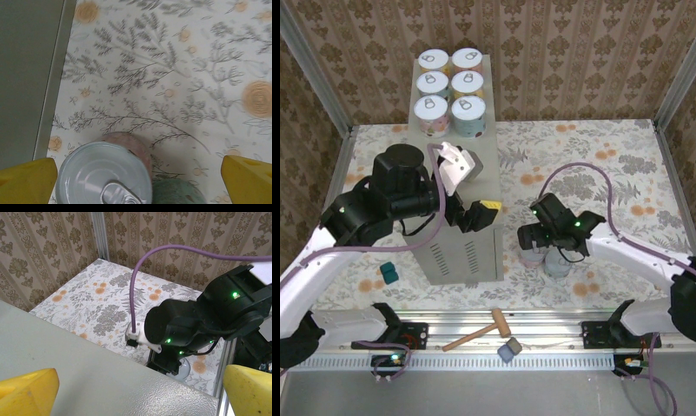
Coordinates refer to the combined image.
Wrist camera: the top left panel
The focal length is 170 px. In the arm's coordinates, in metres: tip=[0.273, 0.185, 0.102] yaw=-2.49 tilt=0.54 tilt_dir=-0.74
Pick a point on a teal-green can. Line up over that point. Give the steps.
Teal-green can: pixel (176, 192)
Where the gripper would land: (147, 141)
Error right in the picture ~ 0.027 m
Error up in the picture ~ -0.041 m
Picture right, in the arm's axes = (cos(yaw), sin(yaw)) = (cos(-2.49), sin(-2.49)) = (-0.795, -0.606)
Picture up, in the arm's axes = (-sin(yaw), cos(yaw)) = (0.606, -0.795)
Move = error right * picture right + error up * picture up = 0.027 * (-0.795, -0.606) + (-0.041) * (0.606, -0.795) = (-0.046, 0.016) m
New position = tip + move = (0.273, 0.185) + (-0.046, 0.016) = (0.227, 0.201) m
Length of the move = sqrt((-0.046)**2 + 0.016**2) = 0.049 m
Lined up to begin with (within 0.02 m)? 0.049 >= 0.02, so no
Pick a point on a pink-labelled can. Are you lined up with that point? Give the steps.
Pink-labelled can: pixel (104, 176)
Where the gripper would land: (147, 141)
Error right in the picture ~ -0.029 m
Error up in the picture ~ -0.017 m
Picture right, in the arm's axes = (cos(yaw), sin(yaw)) = (cos(-2.49), sin(-2.49)) = (-0.795, -0.606)
Picture up, in the arm's axes = (-sin(yaw), cos(yaw)) = (0.606, -0.795)
Move = error right * picture right + error up * picture up = -0.029 * (-0.795, -0.606) + (-0.017) * (0.606, -0.795) = (0.013, 0.031) m
New position = tip + move = (0.273, 0.185) + (0.013, 0.031) = (0.286, 0.216) m
Length of the move = sqrt(0.013**2 + 0.031**2) = 0.034 m
Lined up (within 0.02 m)? 0.034 >= 0.02, so no
